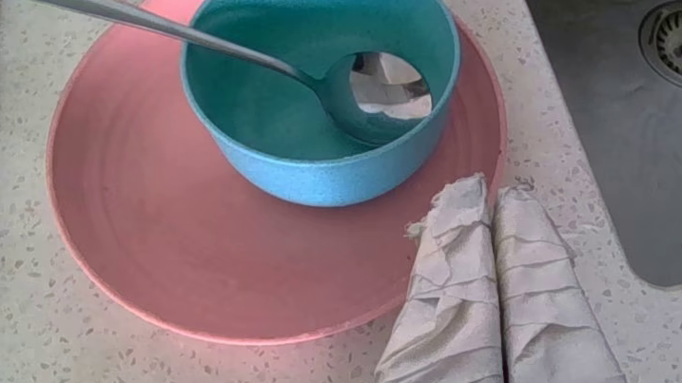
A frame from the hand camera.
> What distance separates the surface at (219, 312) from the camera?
It's roughly 254 mm from the lens.
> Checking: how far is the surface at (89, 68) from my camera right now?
Its depth is about 304 mm.
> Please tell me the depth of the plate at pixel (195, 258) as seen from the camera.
Estimated at 274 mm.
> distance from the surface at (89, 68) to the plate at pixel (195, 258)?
Around 104 mm.
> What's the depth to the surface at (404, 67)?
Maybe 283 mm.
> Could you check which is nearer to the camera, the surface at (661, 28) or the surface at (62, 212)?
Going with the surface at (62, 212).
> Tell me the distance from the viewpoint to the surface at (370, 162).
241 mm, roughly.
